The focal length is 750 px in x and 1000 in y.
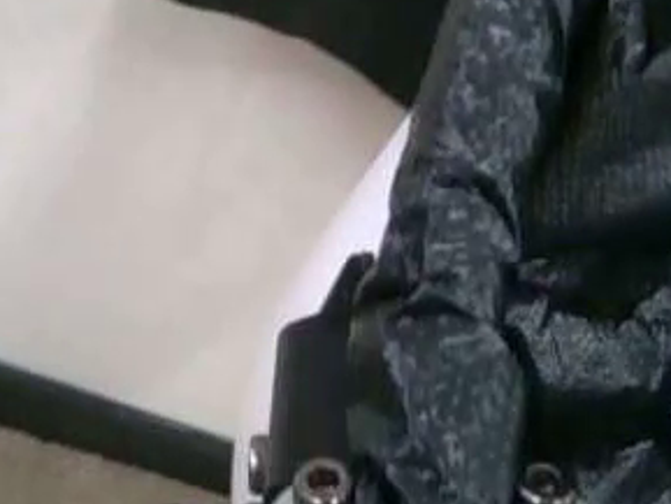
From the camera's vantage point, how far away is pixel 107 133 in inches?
17.04

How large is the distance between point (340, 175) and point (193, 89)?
102 millimetres

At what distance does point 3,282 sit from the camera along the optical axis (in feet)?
1.608

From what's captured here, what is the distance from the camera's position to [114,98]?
0.419 meters

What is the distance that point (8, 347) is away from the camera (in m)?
0.527

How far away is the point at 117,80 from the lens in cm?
41.3

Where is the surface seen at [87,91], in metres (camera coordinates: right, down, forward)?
(-0.137, -0.066, 0.414)

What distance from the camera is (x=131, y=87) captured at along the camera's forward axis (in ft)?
1.368

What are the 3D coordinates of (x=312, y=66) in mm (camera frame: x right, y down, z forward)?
(-12, -78, 424)

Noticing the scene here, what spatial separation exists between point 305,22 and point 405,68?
0.059 metres

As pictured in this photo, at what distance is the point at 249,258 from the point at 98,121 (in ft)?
0.412

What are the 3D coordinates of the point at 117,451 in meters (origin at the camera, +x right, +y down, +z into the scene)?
(-0.180, 0.124, 0.610)

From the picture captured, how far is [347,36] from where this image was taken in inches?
14.45

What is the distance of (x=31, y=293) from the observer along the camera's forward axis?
0.499 m

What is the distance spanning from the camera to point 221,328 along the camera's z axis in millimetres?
546
